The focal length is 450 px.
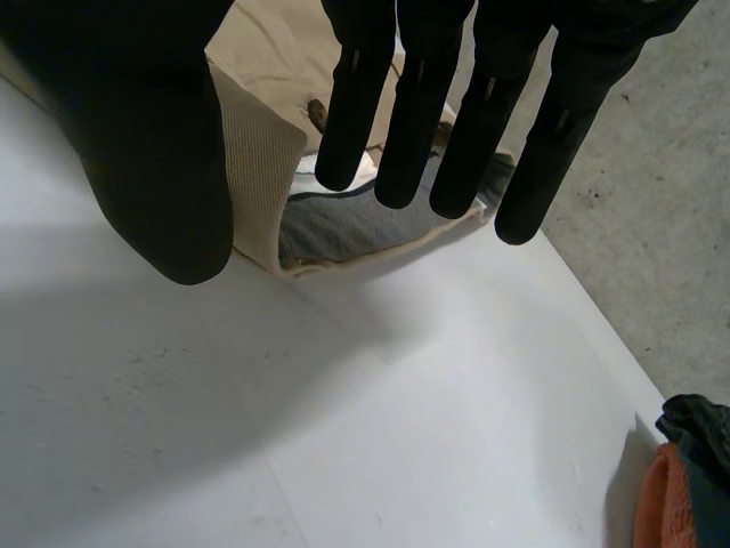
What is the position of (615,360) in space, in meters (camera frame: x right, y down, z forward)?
(0.259, 0.091, 0.454)

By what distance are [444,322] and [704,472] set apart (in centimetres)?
14.1

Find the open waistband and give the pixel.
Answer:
[257, 172]

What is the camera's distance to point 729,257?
48.7 centimetres

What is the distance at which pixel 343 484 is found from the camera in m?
0.13

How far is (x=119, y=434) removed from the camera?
0.10 metres

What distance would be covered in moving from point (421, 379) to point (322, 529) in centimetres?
8.2

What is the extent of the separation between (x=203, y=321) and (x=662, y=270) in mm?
558

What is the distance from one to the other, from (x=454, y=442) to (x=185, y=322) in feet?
0.38

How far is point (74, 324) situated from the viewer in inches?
4.17

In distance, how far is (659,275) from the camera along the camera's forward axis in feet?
1.72

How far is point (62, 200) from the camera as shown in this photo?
12.3cm

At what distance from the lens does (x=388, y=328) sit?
195 millimetres

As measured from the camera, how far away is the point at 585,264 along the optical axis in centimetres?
56.8

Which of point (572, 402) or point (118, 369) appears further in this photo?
point (572, 402)

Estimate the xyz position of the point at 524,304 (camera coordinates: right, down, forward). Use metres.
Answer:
(0.124, 0.026, 0.341)

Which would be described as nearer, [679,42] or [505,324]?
[505,324]

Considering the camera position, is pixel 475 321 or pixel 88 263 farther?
pixel 475 321
